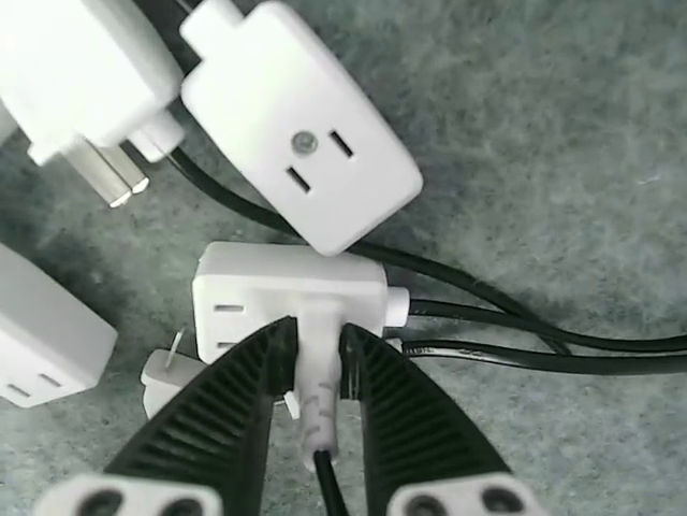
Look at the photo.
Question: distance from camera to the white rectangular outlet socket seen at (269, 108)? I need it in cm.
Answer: ~11.2 cm

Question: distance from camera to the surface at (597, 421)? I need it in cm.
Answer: ~17.9 cm

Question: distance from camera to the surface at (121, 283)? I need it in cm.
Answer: ~15.7 cm

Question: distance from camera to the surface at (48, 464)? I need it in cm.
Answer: ~19.5 cm

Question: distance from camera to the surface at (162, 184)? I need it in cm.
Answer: ~14.0 cm

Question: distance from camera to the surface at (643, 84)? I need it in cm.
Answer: ~12.4 cm

